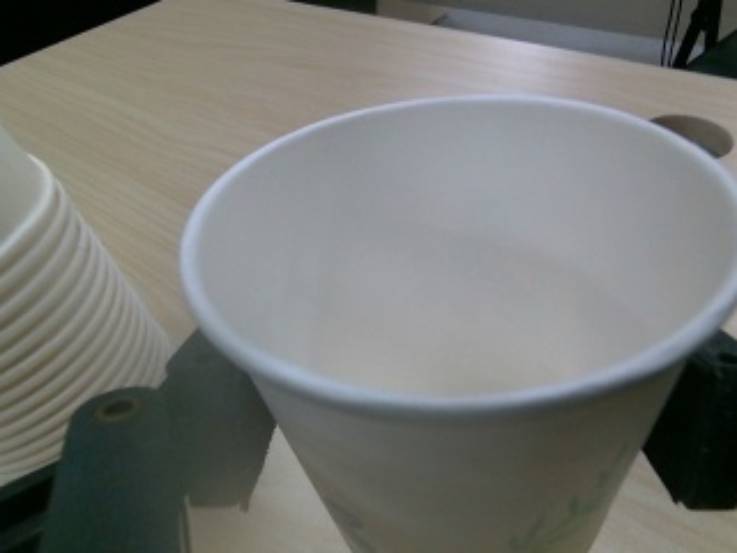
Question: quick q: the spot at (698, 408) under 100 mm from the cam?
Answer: Yes.

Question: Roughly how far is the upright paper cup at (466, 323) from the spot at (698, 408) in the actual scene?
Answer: Around 50 mm.

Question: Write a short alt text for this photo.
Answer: Gripper around a paper cup on a wooden table

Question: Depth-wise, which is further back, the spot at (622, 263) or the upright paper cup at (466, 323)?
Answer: The upright paper cup at (466, 323).

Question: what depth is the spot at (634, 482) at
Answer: Around 159 mm.

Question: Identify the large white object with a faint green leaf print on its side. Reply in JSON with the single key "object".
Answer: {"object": "paper cup"}

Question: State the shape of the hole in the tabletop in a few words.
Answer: Round

